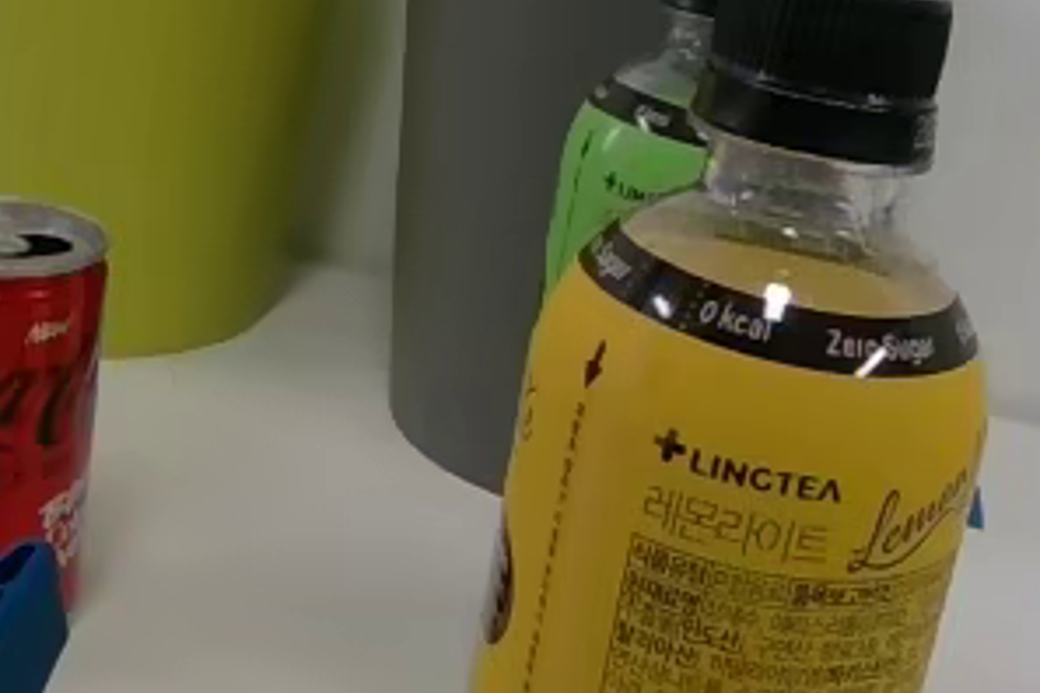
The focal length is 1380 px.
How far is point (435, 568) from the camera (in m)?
0.41
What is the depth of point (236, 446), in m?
0.47
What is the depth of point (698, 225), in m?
0.17
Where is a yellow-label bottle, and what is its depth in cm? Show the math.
Location: (719, 691)
Opposite edges: (495, 602), (923, 677)
Size in pixels = √((923 − 495)² + (677 − 602)²) = 435 px
Actual size ≈ 5.7 cm
Depth = focal length × actual size ÷ size in pixels = 1380 × 5.7 ÷ 435 = 18.1 cm
